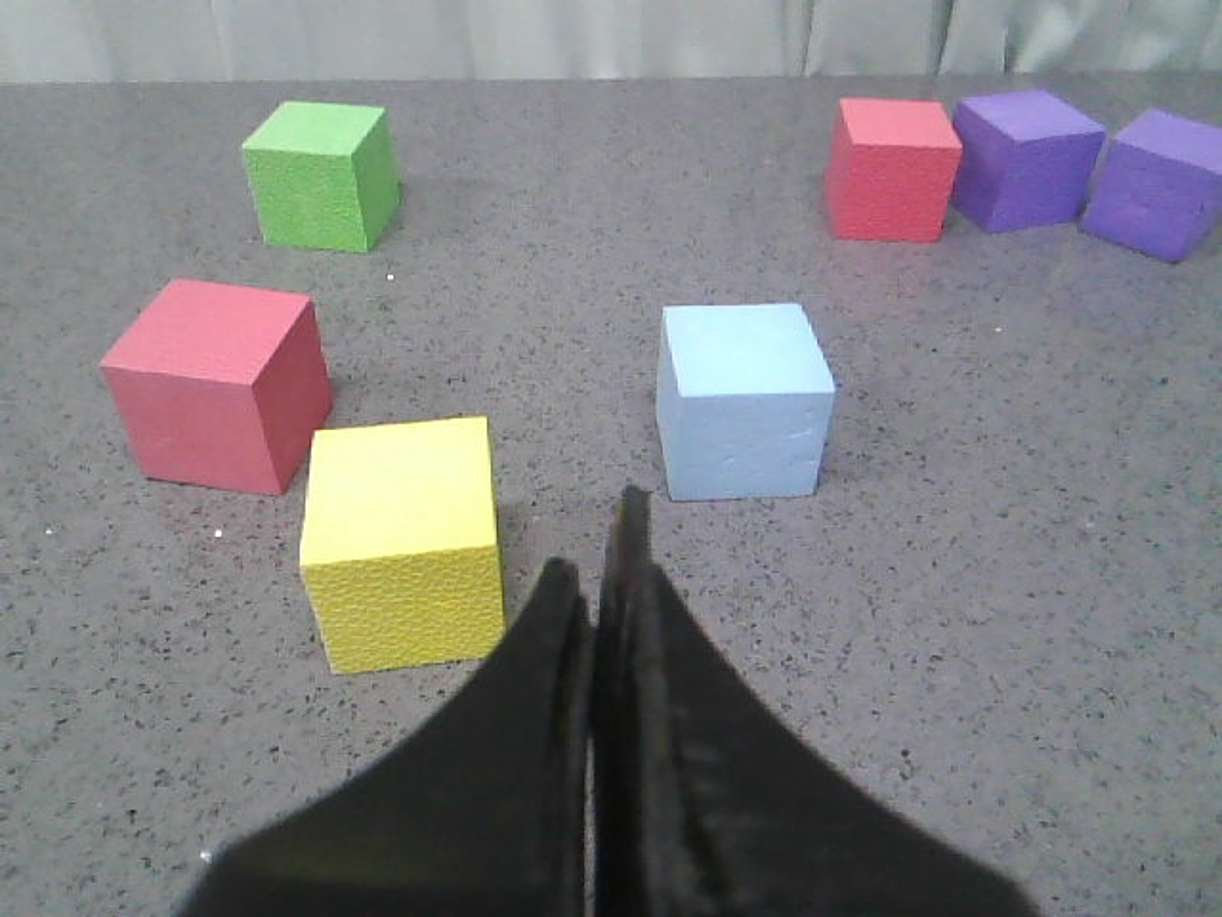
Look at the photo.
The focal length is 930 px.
Prompt: If the gripper fingers can only open to 6.2 inches, is the green cube at column 319, row 157 too wide to fit between them? (yes/no)
Response: no

Prompt: Someone wants to drag the yellow cube at column 401, row 554 to the crimson cube at column 898, row 148. Do they drag it right or left in the picture?
Response: right

Prompt: State whether the green cube at column 319, row 157 lies to the right or left of the crimson cube at column 898, row 148 as seen in the image.
Response: left

Prompt: Which horizontal direction in the frame leads the red-pink cube at column 218, row 381 to the crimson cube at column 898, row 148?
Response: right

Prompt: From the camera's point of view, does the yellow cube at column 401, row 554 need to move closer or farther to get to the crimson cube at column 898, row 148?
Response: farther

